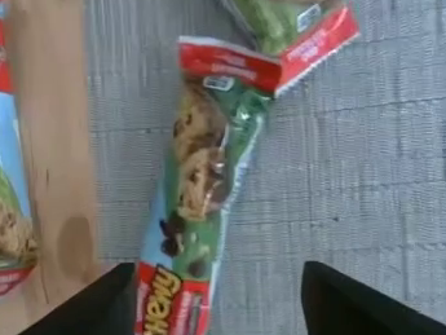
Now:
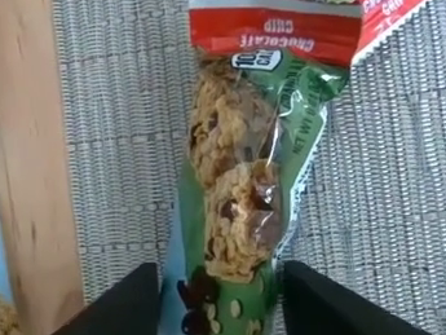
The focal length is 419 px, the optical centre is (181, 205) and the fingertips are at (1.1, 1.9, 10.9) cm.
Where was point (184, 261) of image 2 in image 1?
[164, 207]
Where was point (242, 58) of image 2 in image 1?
[210, 81]
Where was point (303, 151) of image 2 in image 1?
[243, 144]
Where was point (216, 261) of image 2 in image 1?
[184, 208]
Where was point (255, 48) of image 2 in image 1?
[220, 73]
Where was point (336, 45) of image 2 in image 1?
[268, 80]
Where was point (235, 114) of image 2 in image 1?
[203, 117]
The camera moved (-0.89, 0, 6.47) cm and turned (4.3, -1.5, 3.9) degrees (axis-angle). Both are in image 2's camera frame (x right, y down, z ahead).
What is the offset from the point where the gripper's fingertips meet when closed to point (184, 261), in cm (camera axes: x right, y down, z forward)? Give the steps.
Match in image 1: (164, 207)
Lens distortion: small
Corrected for the turn = (164, 207) rotated by (-4.3, 1.5, -3.9) degrees = (176, 239)
Parallax in y = 239 - 261 = -22 px
Pixels from centre = 239 - 205 = 34 px
Depth = (focal length * move down - pixels from centre * move ahead) / parallax = (419 * 0 - 34 * 6.47) / (-22) = (0 - 219.98) / (-22) = -219.98 / (-22) = 10.0 cm
Right of the camera = (x - centre x) * depth / focal length = (184 - 181) * 10.0 / 419 = 0.1 cm
Down from the camera = (y - centre y) * depth / focal length = (261 - 205) * 10.0 / 419 = 1.3 cm
Offset = (right, down, depth) - fingertips = (0.1, 1.3, 10.0) - (1.1, 1.9, 10.9) = (-1.0, -0.6, -0.9) cm
Between the fingers? yes
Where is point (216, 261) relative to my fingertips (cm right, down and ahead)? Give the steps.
Match in image 1: (184, 208)
Lens distortion: small
Corrected for the turn = (184, 208) rotated by (-4.3, 1.5, -3.9) degrees = (196, 239)
Parallax in y = 239 - 261 = -22 px
Pixels from centre = 239 - 205 = 34 px
Depth = (focal length * move down - pixels from centre * move ahead) / parallax = (419 * 0 - 34 * 6.47) / (-22) = (0 - 219.98) / (-22) = -219.98 / (-22) = 10.0 cm
Right of the camera = (x - centre x) * depth / focal length = (216 - 181) * 10.0 / 419 = 0.8 cm
Down from the camera = (y - centre y) * depth / focal length = (261 - 205) * 10.0 / 419 = 1.3 cm
Offset = (right, down, depth) - fingertips = (0.8, 1.3, 10.0) - (1.1, 1.9, 10.9) = (-0.3, -0.6, -0.9) cm
Between the fingers? yes
